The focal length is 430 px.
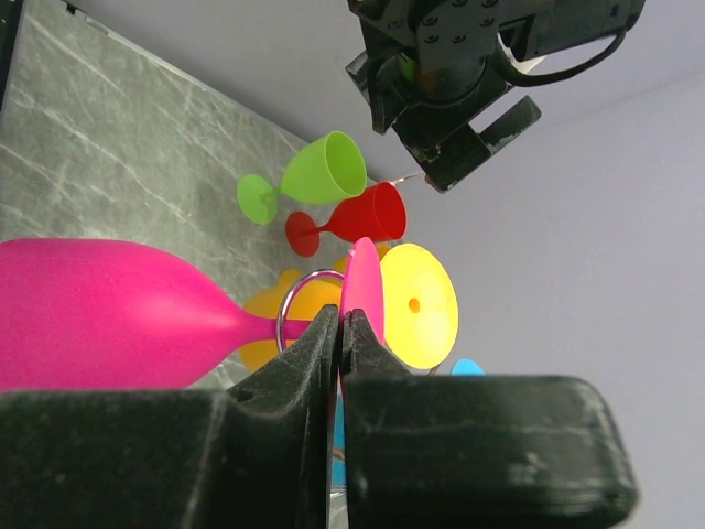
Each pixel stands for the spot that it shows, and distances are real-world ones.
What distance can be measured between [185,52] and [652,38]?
635mm

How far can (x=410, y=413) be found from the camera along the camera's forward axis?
3.3 centimetres

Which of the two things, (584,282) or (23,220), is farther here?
(584,282)

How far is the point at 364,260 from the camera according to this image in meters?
0.169

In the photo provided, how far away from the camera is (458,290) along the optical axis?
2.787 feet

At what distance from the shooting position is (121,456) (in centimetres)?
3.1

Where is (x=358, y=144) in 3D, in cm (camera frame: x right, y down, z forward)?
(-0.4, -22.1, 82.2)

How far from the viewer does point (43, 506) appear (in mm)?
29

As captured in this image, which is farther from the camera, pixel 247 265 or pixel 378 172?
pixel 378 172

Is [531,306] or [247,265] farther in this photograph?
[531,306]

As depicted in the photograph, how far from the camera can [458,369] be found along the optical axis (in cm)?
30.4

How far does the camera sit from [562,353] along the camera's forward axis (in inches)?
28.09

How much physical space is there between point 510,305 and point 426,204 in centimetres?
28.4

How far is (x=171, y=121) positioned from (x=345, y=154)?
0.724ft

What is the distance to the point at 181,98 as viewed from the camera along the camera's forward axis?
21.83 inches

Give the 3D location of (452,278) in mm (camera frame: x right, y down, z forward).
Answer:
(182, 34, 863)

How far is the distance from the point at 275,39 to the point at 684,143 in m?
0.624

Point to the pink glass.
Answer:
[100, 320]
